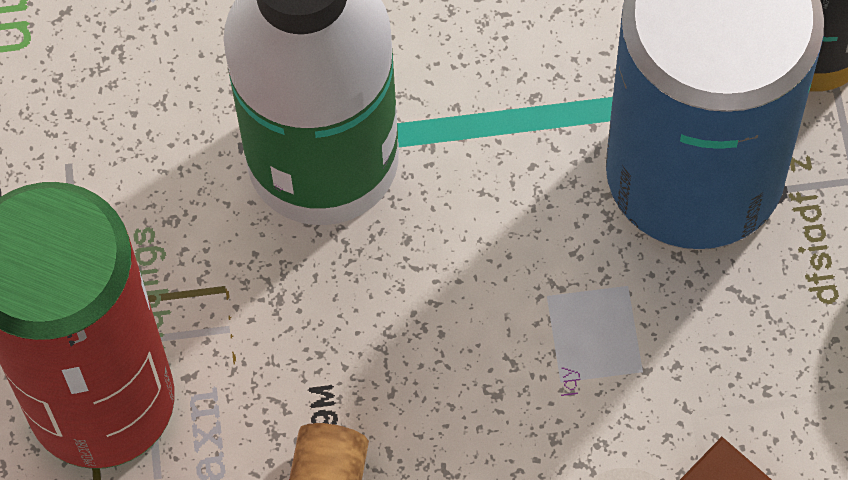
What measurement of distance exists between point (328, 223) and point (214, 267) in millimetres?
45

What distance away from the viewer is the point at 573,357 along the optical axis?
3.021ft

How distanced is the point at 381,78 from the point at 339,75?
2.2cm

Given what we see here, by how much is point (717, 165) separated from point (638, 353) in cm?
8.9

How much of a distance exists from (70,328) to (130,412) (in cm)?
8.6

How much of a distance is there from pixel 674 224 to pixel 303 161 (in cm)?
13.5

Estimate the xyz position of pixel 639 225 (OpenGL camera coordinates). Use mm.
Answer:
(78, 5, -932)

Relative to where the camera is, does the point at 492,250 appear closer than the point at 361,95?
No

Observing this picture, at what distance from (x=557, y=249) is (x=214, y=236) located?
126 millimetres

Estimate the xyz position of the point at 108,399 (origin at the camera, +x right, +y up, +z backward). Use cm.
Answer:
(-10.4, -5.3, -84.6)

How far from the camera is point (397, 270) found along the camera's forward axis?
3.069ft

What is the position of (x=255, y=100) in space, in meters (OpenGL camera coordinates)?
(-0.057, 0.047, -0.863)

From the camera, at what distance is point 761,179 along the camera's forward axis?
0.89m

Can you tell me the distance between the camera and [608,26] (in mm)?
974

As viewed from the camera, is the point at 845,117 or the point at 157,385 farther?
the point at 845,117

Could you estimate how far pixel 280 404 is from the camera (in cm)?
91.6

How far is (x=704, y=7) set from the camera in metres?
0.84

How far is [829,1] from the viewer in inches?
35.34

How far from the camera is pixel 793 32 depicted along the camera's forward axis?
834 mm

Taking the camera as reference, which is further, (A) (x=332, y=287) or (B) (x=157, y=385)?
(A) (x=332, y=287)

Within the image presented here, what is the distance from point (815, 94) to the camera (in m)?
0.96
